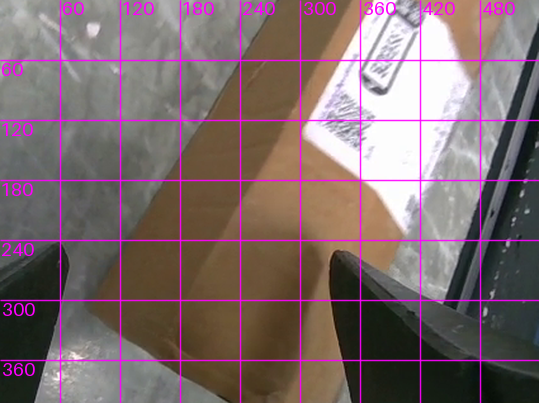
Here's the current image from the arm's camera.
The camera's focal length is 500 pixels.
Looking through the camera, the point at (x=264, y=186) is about 15.3 cm away.
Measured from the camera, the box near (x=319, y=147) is 16.5 cm away.
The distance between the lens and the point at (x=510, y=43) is 36.9 cm.
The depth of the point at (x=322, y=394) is 16.3 cm.
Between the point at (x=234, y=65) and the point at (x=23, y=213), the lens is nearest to the point at (x=23, y=213).
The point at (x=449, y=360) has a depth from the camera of 7.8 cm.
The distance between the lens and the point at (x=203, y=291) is 14.1 cm.
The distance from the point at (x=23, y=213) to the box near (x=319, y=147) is 11.5 cm.
